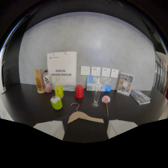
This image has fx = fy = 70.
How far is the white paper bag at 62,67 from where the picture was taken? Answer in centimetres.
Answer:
approx. 51.2 centimetres
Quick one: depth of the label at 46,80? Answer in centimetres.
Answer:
approx. 48.6 centimetres
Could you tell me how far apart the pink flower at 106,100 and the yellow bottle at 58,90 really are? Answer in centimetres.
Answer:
approx. 35.6 centimetres
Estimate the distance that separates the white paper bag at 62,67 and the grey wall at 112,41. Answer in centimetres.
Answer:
approx. 54.6 centimetres
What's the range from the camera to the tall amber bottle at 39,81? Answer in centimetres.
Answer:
approx. 48.9 centimetres
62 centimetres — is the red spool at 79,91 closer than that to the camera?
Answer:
yes
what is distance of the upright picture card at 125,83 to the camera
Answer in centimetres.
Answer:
approx. 56.0 centimetres
